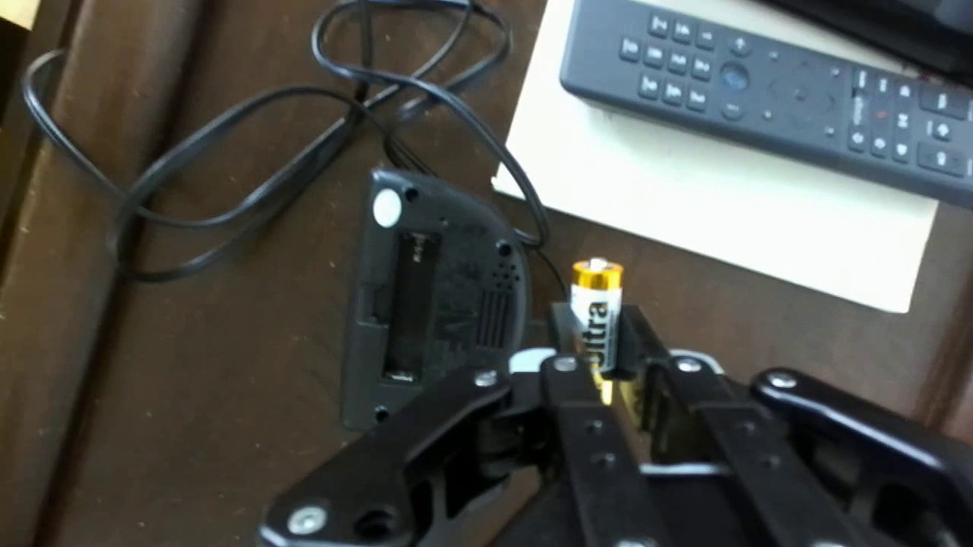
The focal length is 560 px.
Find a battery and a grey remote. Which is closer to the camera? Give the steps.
Battery: pixel (597, 304), depth ≈ 16.5 cm
Grey remote: pixel (760, 91), depth ≈ 21.3 cm
Depths: 16.5 < 21.3
Closer: battery
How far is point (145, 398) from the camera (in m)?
0.254
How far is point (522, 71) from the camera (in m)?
0.244
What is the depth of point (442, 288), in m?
0.209
